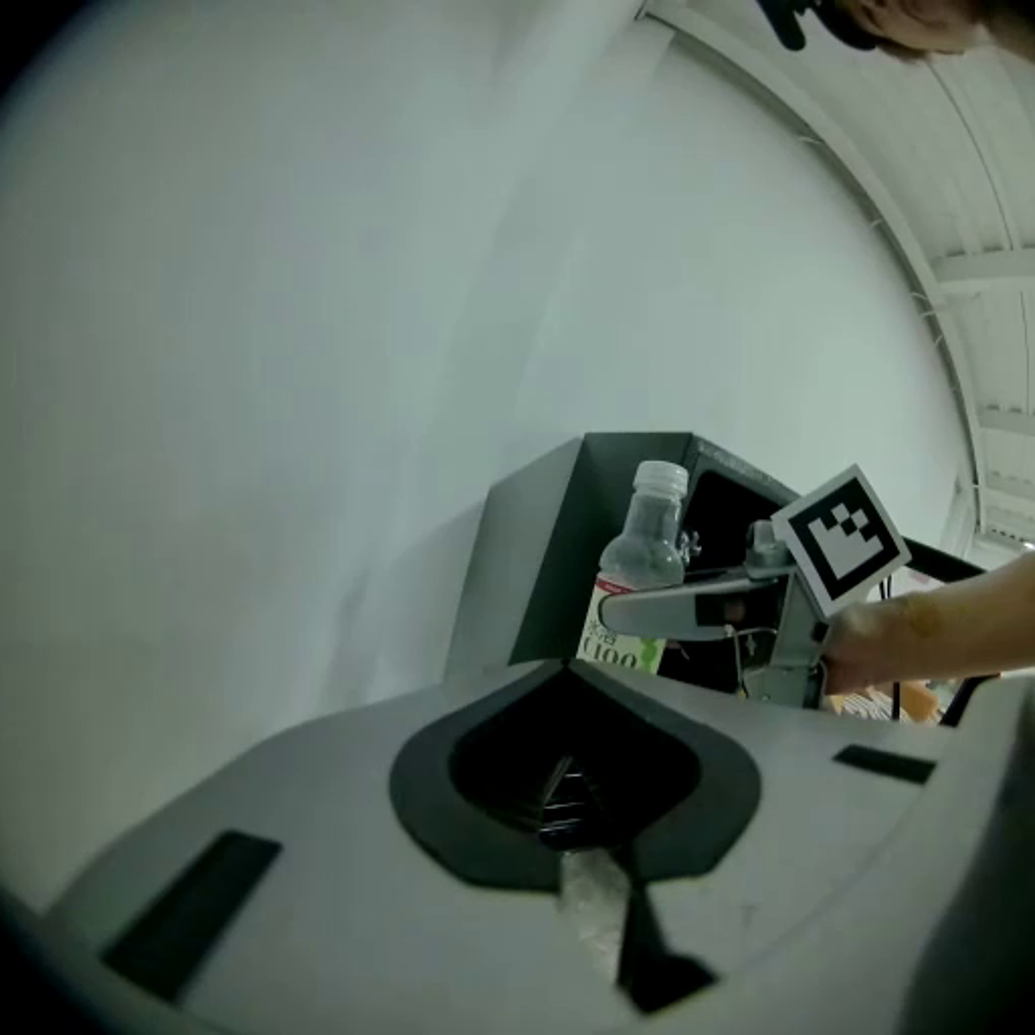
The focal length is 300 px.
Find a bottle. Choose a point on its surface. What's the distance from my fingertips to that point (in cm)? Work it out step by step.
Where the fingertips would meet: pixel (578, 654), depth ≈ 11.0 cm
Bottle: pixel (643, 558), depth ≈ 21.2 cm
Ahead = object depth - fingertip depth = 21.2 - 11.0 = 10.2 cm
Right of the fingertips ≈ 5.4 cm
Down from the fingertips ≈ -2.2 cm
Straight-line distance = √(ahead² + right² + down²) = √(10.2² + 5.4² + (-2.2)²) = 11.7 cm
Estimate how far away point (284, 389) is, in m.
0.393
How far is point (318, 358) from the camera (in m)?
0.399
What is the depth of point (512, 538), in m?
0.681
